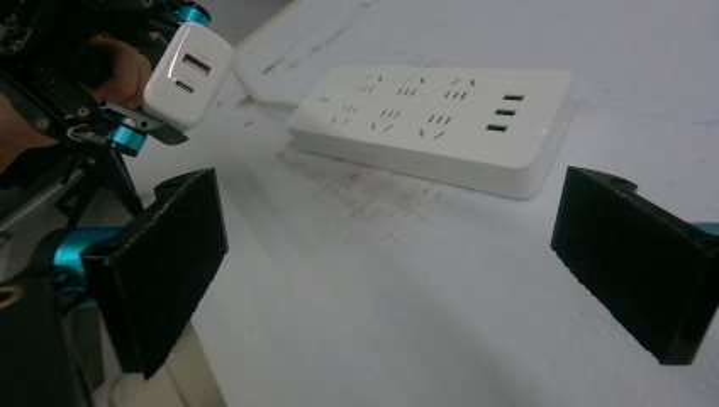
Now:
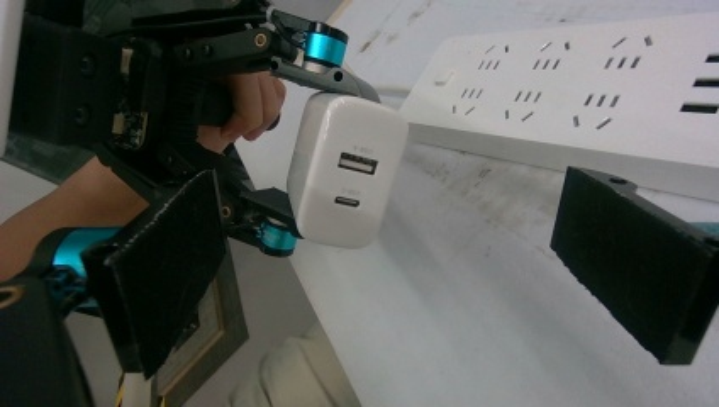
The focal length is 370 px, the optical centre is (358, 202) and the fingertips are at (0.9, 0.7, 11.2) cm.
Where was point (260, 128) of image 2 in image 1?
[134, 96]
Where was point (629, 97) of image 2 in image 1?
[457, 118]
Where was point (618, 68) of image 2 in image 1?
[452, 98]
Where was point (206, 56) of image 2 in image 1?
[100, 4]
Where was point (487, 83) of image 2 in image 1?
[361, 102]
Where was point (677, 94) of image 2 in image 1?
[485, 118]
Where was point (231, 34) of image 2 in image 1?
out of view
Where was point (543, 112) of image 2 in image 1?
[399, 126]
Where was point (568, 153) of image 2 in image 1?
[414, 156]
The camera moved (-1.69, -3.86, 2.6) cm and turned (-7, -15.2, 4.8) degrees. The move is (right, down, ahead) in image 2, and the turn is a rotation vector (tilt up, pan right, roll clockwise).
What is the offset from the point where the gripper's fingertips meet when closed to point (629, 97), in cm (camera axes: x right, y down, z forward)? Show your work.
In image 1: (457, 118)
Lens distortion: small
Corrected for the turn = (457, 118) rotated by (7, 15.2, -4.8) degrees = (569, 42)
Parallax in x = 569 - 629 = -60 px
Pixels from centre = 569 - 358 = 211 px
Depth = (focal length * move right - pixels from centre * move ahead) / parallax = (370 * (-1.69) - 211 * 2.6) / (-60) = (-625.3 - 548.6) / (-60) = -1173.9 / (-60) = 19.6 cm
Right of the camera ~ 14.6 cm
Down from the camera ~ -5.6 cm
Offset = (right, down, depth) - fingertips = (14.6, -5.6, 19.6) - (0.9, 0.7, 11.2) = (13.7, -6.3, 8.4) cm
Between the fingers? no
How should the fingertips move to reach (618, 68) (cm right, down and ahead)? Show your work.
In image 1: (452, 98)
Lens distortion: small
Corrected for the turn = (452, 98) rotated by (7, 15.2, -4.8) degrees = (562, 18)
Parallax in x = 562 - 618 = -56 px
Pixels from centre = 562 - 358 = 204 px
Depth = (focal length * move right - pixels from centre * move ahead) / parallax = (370 * (-1.69) - 204 * 2.6) / (-56) = (-625.3 - 530.4) / (-56) = -1155.7 / (-56) = 20.6 cm
Right of the camera ~ 14.6 cm
Down from the camera ~ -7.6 cm
Offset = (right, down, depth) - fingertips = (14.6, -7.6, 20.6) - (0.9, 0.7, 11.2) = (13.7, -8.3, 9.4) cm
Between the fingers? no
